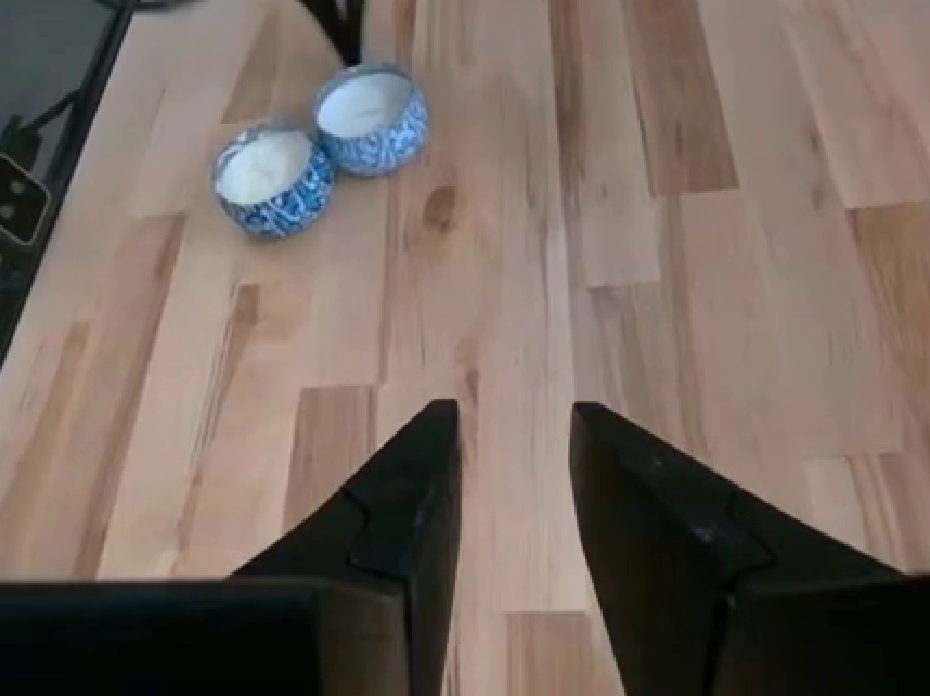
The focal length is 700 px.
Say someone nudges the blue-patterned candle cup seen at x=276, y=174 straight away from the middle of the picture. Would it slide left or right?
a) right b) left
b
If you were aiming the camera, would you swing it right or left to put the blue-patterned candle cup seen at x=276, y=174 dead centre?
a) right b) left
b
